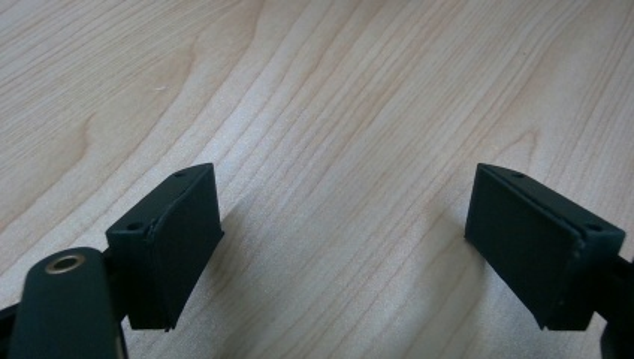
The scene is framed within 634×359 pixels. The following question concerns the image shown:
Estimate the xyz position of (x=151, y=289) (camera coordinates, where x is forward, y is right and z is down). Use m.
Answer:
(0.066, -0.034, 0.022)

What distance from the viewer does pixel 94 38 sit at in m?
0.148

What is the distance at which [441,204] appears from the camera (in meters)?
0.115

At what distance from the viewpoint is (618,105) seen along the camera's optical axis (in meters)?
0.129

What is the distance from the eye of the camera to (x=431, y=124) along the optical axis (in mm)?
126

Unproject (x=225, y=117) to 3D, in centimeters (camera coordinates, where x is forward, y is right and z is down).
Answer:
(13.0, -3.7, -2.5)

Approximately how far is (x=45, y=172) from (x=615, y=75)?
23.2cm

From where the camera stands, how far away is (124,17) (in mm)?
153

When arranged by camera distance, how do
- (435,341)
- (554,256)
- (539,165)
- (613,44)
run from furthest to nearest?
(613,44) > (539,165) > (435,341) > (554,256)

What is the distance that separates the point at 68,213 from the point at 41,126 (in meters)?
0.044

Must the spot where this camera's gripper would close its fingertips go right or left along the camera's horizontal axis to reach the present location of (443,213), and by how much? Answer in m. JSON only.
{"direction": "right", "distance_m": 0.034}

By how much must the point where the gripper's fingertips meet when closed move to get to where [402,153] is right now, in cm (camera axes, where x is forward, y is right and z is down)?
(1.0, 2.2, -1.2)

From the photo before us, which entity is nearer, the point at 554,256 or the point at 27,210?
the point at 554,256

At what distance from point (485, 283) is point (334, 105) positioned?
0.083m

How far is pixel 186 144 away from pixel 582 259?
0.404ft

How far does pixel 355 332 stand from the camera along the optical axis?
9.7cm

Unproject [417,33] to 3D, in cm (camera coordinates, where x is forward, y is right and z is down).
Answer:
(14.7, 4.6, -6.7)

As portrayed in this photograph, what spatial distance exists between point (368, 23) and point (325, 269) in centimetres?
11.3

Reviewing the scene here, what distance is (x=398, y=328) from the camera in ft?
0.320

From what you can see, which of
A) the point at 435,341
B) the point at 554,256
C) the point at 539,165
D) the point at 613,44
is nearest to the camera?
the point at 554,256

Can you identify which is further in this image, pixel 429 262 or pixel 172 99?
pixel 172 99

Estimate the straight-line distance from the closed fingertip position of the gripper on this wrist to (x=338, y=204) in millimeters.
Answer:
8

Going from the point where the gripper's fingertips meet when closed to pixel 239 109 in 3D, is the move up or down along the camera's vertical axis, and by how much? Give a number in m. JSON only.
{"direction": "up", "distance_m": 0.030}

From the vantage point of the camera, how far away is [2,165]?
121mm

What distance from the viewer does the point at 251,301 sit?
10.0 cm

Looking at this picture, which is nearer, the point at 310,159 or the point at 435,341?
the point at 435,341
